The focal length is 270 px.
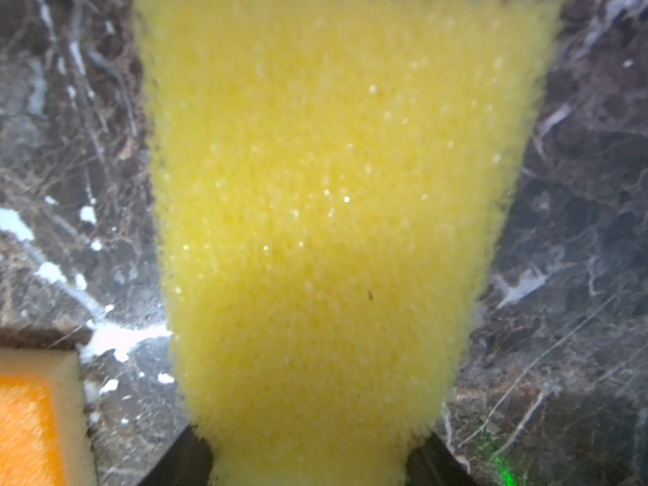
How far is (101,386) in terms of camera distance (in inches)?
4.19

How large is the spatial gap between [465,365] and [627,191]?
81 mm

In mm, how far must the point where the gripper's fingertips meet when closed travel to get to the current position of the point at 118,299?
79

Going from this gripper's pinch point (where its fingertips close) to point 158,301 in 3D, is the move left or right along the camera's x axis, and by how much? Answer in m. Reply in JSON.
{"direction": "left", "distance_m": 0.057}

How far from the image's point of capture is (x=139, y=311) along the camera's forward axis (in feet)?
0.33

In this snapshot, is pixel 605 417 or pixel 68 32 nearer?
pixel 68 32

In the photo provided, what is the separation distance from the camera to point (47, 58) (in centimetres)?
8.2

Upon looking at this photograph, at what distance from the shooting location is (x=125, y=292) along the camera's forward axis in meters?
0.10

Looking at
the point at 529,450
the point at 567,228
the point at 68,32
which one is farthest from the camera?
the point at 529,450

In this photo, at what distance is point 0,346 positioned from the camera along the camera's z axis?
0.328 feet

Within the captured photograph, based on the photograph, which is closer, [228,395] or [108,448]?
[228,395]

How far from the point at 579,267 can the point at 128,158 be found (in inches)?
6.61

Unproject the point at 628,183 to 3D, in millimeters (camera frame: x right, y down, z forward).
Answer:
(106, -19, 104)

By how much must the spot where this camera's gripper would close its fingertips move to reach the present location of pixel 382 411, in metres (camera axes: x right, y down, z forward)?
(0.026, -0.002, -0.004)

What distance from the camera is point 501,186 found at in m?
0.10

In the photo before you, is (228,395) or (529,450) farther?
(529,450)

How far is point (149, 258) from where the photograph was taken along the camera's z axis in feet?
0.32

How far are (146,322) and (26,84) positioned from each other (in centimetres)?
8.4

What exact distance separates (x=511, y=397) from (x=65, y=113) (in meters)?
0.20

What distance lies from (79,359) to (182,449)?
0.08 meters

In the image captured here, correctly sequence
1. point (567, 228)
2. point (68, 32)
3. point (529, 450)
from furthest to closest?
point (529, 450)
point (567, 228)
point (68, 32)

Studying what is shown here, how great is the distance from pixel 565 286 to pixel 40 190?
195 millimetres

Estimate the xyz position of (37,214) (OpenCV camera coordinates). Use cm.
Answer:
(-10.3, -1.0, 9.1)

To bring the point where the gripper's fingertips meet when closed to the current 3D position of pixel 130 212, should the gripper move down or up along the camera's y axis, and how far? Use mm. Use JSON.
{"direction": "up", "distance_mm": 63}

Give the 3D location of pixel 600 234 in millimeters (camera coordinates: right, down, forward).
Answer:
(101, -3, 107)

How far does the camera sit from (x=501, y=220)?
0.339ft

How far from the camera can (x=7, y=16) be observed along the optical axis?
79 mm
